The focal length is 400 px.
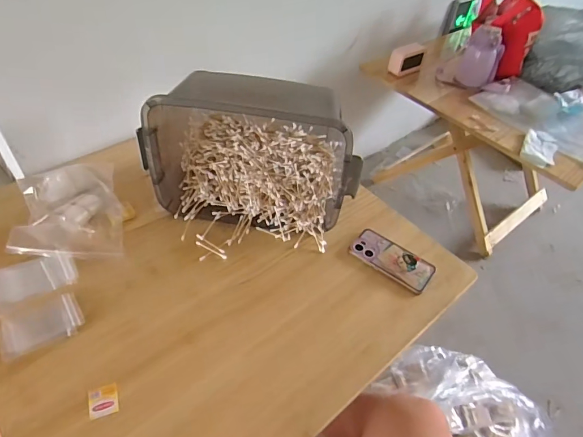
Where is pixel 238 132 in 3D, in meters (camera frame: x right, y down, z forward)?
(-0.111, -0.180, 0.837)

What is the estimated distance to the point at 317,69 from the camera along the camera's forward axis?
1356mm

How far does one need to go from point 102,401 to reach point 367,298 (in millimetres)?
454

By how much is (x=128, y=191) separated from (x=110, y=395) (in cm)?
42.5

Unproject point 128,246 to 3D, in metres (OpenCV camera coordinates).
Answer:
(-0.312, 0.054, 0.762)

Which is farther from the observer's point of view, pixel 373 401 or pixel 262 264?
pixel 262 264

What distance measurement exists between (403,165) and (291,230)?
1.08m

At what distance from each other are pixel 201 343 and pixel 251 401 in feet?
0.44

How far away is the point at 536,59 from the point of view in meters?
1.46

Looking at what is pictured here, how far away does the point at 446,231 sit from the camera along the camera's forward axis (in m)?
1.81

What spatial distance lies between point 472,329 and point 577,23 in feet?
3.81

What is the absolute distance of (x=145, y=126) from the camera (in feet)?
2.27

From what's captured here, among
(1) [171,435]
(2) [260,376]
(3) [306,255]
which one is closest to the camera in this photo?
(1) [171,435]

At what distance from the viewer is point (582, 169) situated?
1092 mm

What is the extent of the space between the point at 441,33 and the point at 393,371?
1.42 meters

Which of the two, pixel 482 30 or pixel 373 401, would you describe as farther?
pixel 482 30

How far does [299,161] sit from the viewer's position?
2.677 feet

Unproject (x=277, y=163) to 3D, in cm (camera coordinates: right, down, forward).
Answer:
(-2.9, -11.1, 81.5)

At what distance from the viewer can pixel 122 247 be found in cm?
75.9

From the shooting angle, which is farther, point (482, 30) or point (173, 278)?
point (482, 30)

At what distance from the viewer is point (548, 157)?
3.697 feet

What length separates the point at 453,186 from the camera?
1.75 meters

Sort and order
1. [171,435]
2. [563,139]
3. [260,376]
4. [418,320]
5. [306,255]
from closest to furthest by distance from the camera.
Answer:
1. [171,435]
2. [260,376]
3. [418,320]
4. [306,255]
5. [563,139]
